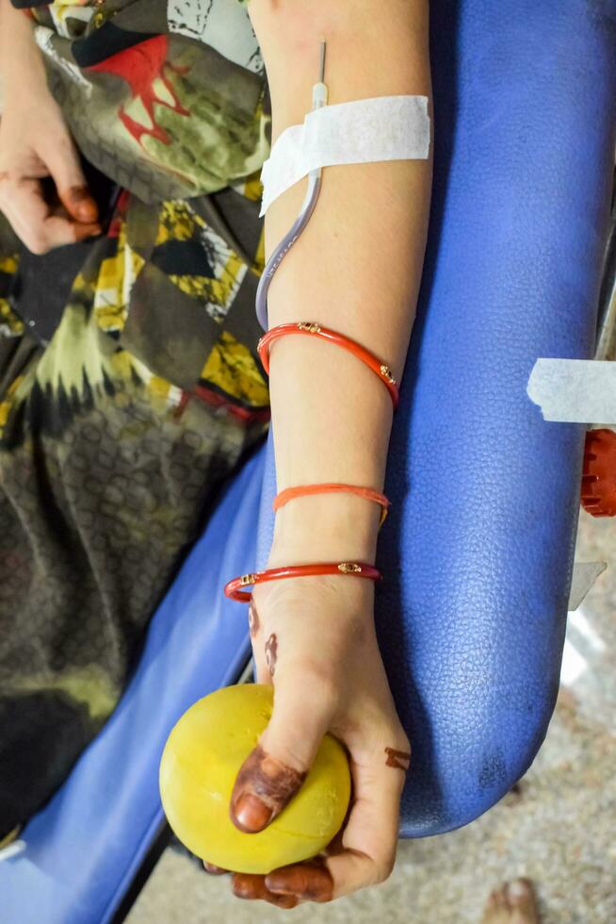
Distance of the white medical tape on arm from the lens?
19.8 inches
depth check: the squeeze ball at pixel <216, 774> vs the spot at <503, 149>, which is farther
The spot at <503, 149>
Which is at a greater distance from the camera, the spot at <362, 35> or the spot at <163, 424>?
The spot at <163, 424>
